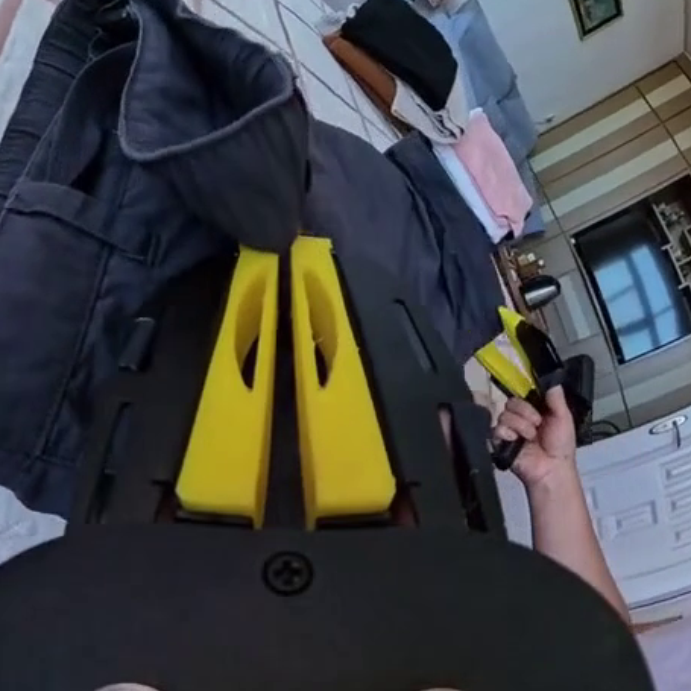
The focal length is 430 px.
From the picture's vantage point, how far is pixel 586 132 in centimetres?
365.6

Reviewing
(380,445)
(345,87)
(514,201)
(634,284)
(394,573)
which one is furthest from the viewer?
(634,284)

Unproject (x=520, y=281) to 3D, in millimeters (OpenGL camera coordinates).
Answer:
(1167, 377, -2728)

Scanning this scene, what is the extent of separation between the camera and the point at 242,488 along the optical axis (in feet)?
0.22

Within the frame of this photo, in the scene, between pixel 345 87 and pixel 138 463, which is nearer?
pixel 138 463

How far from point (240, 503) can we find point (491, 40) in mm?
3226

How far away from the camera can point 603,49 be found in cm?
282.5

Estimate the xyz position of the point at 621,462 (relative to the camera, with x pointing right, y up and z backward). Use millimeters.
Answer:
(1499, -690, -2081)

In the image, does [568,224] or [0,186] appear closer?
[0,186]

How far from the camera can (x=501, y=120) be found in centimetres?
300.7

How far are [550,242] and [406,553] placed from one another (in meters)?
4.49

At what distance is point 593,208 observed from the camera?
12.155 feet

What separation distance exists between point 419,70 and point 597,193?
3.83m

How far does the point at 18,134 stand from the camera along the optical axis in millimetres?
157

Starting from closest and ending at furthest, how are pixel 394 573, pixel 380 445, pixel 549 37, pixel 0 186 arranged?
pixel 394 573 → pixel 380 445 → pixel 0 186 → pixel 549 37

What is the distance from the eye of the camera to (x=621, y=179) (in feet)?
11.56

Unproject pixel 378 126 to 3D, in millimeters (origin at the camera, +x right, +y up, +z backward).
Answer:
(77, 420, -762)

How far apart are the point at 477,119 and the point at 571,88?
11.183 ft

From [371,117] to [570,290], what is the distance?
3.78 meters

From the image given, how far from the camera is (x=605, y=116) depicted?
3531 mm

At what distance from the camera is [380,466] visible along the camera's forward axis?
0.243ft

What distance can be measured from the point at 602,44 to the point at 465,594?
4.34 metres

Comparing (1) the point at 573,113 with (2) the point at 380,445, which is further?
(1) the point at 573,113
